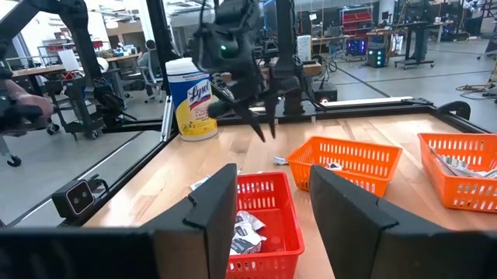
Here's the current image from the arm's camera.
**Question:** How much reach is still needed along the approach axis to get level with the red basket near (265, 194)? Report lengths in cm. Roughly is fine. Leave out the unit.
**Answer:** 23

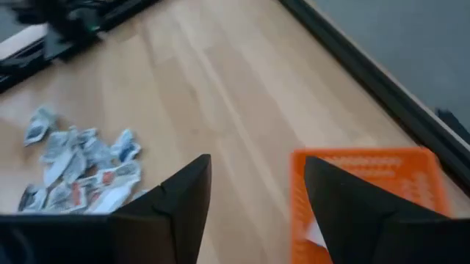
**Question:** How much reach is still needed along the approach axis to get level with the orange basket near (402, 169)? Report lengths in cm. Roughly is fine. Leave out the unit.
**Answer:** 9

